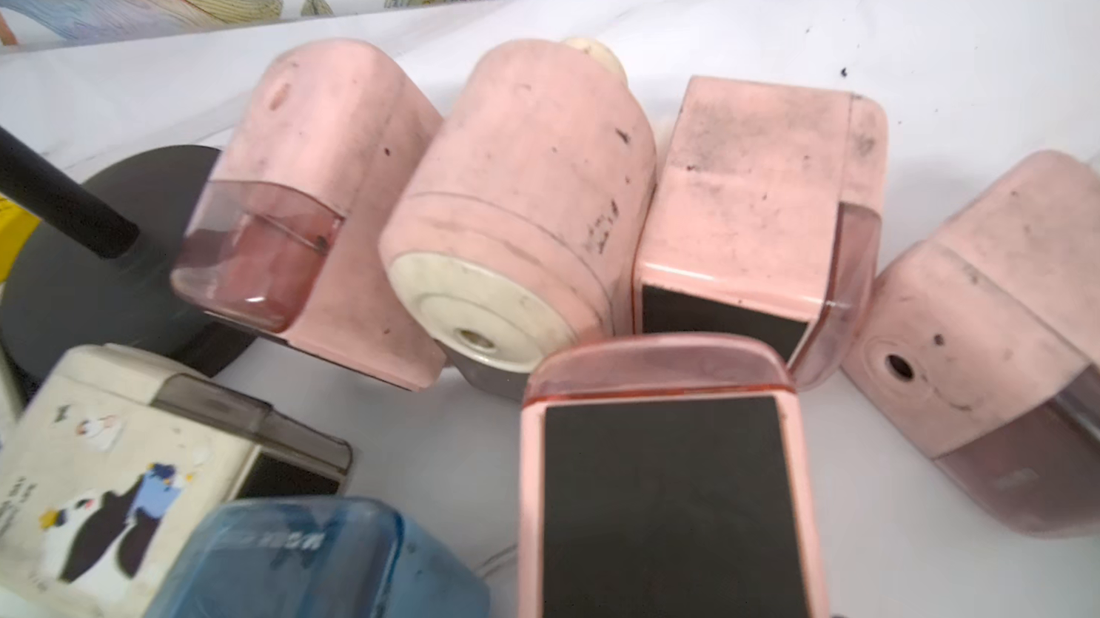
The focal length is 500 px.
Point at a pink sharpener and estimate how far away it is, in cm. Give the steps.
Position in the image: (275, 264)
Edges: (294, 346), (407, 76)
Size in pixels = √((407 - 294)² + (346 - 76)²) = 293 px
Actual size ≈ 7.2 cm
Distance = focal length · actual size / size in pixels = 500 · 7.2 / 293 = 12.3 cm
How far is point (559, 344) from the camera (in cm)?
10.7
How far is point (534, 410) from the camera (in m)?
0.087
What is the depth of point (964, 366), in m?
0.122
